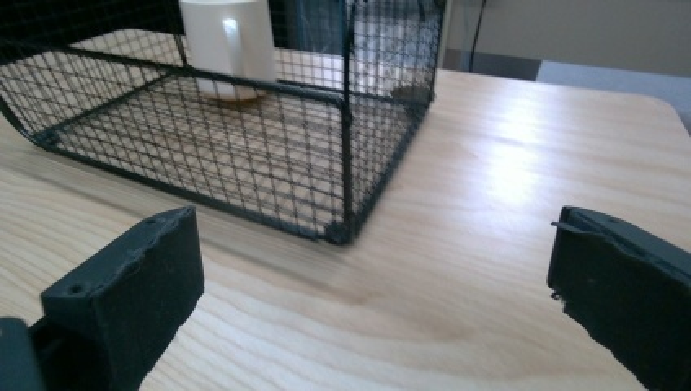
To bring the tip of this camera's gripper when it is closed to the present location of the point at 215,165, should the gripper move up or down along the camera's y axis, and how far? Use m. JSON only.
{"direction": "up", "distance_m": 0.031}

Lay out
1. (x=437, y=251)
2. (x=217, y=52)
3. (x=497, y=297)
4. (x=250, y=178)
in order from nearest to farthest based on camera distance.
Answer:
(x=497, y=297), (x=437, y=251), (x=250, y=178), (x=217, y=52)

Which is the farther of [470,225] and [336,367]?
[470,225]

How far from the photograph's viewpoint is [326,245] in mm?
224

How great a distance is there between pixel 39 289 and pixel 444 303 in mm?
230

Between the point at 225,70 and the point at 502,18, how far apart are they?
4.360 ft

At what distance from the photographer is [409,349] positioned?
0.562 ft

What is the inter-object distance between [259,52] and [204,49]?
0.161 ft

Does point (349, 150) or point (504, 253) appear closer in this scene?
point (349, 150)

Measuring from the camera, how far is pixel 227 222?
24.3 cm

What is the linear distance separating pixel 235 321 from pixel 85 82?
1.431ft

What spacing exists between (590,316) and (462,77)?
15.73 inches

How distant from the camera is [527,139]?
0.315 meters

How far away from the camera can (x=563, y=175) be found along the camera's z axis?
10.76 inches

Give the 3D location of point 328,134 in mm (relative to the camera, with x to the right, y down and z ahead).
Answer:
(-15, -56, 326)

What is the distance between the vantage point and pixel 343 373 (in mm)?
164

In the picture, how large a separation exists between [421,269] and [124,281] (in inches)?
6.75

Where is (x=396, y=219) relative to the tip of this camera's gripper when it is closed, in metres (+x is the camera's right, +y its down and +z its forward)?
(0.026, 0.010, 0.128)

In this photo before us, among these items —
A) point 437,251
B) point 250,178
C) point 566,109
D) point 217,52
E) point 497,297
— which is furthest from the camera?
point 566,109

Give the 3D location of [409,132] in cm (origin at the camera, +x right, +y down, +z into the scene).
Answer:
(5.7, -5.5, 31.1)

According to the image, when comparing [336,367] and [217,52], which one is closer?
[336,367]

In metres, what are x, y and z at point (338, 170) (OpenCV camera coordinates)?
(-0.005, -0.020, 0.281)

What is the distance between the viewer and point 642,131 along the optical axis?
321mm

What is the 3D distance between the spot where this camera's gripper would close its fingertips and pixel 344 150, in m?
0.060

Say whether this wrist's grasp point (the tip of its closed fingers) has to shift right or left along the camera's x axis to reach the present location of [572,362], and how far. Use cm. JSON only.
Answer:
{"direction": "right", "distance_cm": 9.7}

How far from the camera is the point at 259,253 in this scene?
0.726 feet

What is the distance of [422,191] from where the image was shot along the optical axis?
26.2 centimetres
